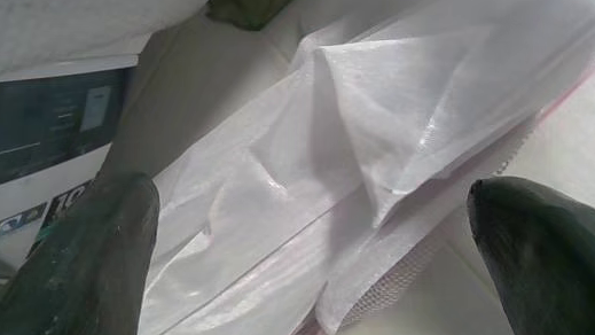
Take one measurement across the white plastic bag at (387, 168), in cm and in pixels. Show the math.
Physical size ≈ 14.7 cm
Edges: (294, 68), (438, 223)
Size in pixels = sqrt((438 - 294)^2 + (223 - 68)^2) = 212 px
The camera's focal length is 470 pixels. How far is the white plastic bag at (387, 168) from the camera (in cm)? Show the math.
Distance = focal length * physical size / size in pixels = 470 * 14.7 / 212 = 32.6 cm
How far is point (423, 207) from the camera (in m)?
0.333
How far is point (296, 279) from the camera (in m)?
0.361
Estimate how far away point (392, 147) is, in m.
0.272
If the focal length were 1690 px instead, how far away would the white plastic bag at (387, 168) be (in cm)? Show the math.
Distance = focal length * physical size / size in pixels = 1690 * 14.7 / 212 = 117.2 cm
